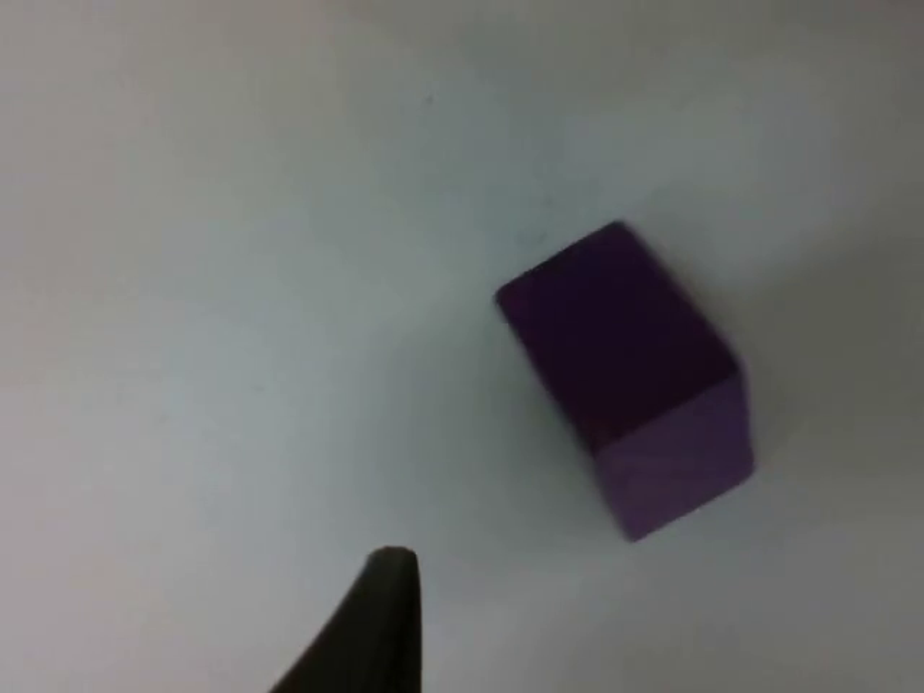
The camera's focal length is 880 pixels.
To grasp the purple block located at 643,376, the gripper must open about 0.030 m.
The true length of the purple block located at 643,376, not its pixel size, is 0.060 m.
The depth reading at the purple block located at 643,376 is 0.158 m.
